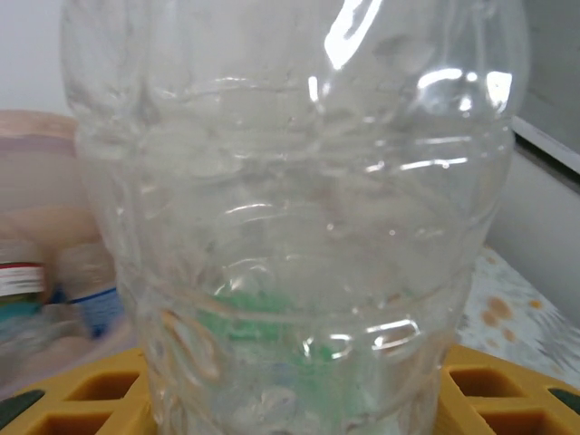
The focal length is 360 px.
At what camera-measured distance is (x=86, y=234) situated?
1.278ft

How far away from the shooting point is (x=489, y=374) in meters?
0.067

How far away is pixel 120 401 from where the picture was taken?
0.061 meters

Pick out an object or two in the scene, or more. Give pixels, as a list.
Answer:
- bottle (299, 227)

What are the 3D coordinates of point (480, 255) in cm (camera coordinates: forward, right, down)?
(74.3, 40.8, 7.8)

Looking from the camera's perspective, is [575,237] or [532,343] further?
[575,237]

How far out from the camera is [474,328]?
0.609 m

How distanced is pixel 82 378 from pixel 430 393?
2.55 inches

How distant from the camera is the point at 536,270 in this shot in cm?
82.3

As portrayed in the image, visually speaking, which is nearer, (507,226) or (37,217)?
(37,217)

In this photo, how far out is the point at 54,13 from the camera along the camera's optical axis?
1.437 feet

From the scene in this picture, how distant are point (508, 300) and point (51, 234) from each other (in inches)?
29.48

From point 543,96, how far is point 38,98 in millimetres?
901

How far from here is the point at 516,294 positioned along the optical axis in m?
0.686

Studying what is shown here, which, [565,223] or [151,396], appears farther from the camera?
[565,223]

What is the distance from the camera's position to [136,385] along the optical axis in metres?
0.068

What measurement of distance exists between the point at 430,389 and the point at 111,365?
0.063 m

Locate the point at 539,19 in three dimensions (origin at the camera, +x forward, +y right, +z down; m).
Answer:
(0.691, 0.495, -0.387)
